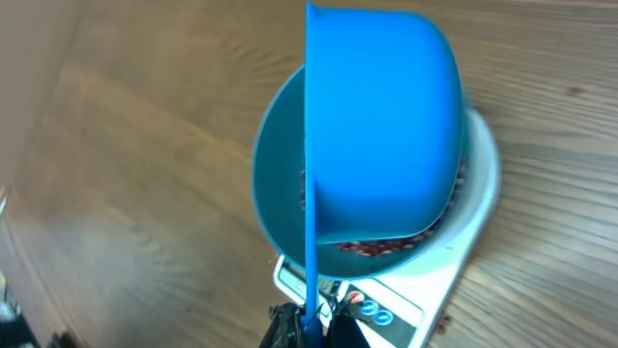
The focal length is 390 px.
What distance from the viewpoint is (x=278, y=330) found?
0.076m

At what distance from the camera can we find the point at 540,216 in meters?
0.277

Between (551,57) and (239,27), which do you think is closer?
(551,57)

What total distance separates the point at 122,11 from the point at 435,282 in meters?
0.730

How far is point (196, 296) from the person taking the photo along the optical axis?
0.461 metres

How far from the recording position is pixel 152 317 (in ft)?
1.629

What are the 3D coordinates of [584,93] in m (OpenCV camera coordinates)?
(0.203, -0.059, 0.278)

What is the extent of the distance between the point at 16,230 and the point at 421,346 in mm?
829

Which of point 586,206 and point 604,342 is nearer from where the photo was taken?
point 604,342

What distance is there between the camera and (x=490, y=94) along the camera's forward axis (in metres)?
0.318

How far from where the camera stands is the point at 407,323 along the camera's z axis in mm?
295

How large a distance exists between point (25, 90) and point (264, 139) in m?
0.764

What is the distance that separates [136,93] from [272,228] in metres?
0.457

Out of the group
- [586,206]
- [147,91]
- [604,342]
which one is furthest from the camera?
[147,91]

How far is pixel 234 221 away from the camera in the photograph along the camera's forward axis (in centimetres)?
45.2

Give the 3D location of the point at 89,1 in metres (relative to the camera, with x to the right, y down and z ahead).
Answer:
(-0.451, -0.355, 0.830)

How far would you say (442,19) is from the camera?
358 mm

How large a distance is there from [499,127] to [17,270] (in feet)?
2.794

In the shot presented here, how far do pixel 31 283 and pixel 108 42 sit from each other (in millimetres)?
452

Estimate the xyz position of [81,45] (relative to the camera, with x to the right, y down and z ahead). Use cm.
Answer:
(-45.5, -25.8, 80.5)

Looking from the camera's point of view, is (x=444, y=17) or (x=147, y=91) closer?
(x=444, y=17)

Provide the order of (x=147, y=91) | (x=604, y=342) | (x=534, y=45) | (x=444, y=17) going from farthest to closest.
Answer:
(x=147, y=91)
(x=444, y=17)
(x=534, y=45)
(x=604, y=342)

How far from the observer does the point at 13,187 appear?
84.1 centimetres
